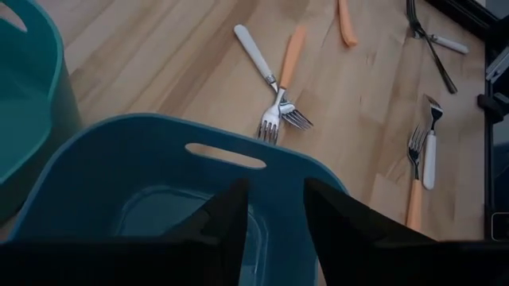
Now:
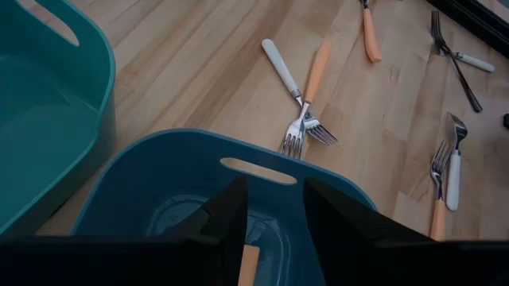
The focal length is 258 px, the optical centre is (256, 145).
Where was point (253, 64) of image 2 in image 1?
[225, 51]
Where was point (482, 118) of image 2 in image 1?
[457, 99]
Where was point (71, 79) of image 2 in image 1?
[29, 70]
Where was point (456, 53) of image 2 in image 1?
[431, 35]
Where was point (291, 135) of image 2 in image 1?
[267, 121]
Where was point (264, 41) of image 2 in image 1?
[236, 28]
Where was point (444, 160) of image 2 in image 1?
[420, 141]
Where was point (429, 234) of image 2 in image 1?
[406, 213]
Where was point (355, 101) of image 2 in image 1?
[332, 85]
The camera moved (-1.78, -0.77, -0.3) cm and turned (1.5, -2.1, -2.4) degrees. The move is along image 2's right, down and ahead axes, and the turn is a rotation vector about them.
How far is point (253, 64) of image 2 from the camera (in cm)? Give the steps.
Match in image 1: (225, 51)
Lens distortion: small
With the camera's turn undone = (225, 51) rotated by (-1.5, 2.1, 2.4) degrees = (239, 58)
Disparity in x = 239 - 253 = -14 px
Pixels from centre = 239 - 256 = -17 px
Depth = (focal length * move right - pixels from centre * move ahead) / disparity = (258 * (-1.78) - (-17) * (-0.3)) / (-14) = (-459.24 - 5.1) / (-14) = -464.34 / (-14) = 33.2 cm
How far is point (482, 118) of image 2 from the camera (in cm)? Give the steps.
Match in image 1: (457, 99)
Lens distortion: small
With the camera's turn undone = (457, 99) rotated by (-1.5, 2.1, 2.4) degrees = (473, 114)
Disparity in x = 473 - 482 = -9 px, too small to triangulate
Depth ~ 45.2 cm
